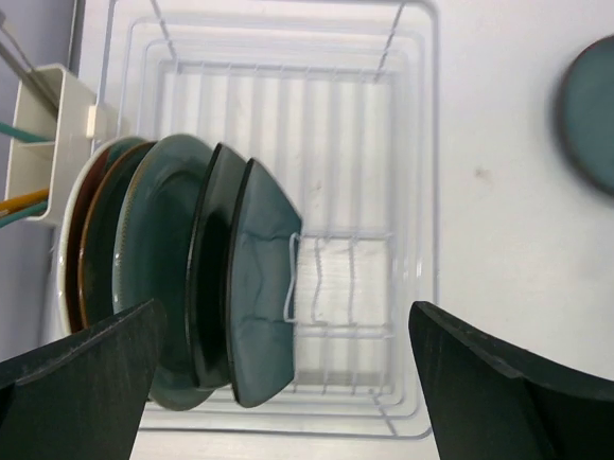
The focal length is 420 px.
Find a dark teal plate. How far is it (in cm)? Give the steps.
Pixel: (601, 92)
Edges: (601, 39), (601, 188)
Size in pixels = 188 - 39 = 149 px
Real size ≈ 17.5 cm
Depth = focal length × real size / size in pixels = 420 × 17.5 / 149 = 49.3 cm
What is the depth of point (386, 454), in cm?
44.5
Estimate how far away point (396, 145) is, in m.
0.486
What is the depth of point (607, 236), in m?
0.477
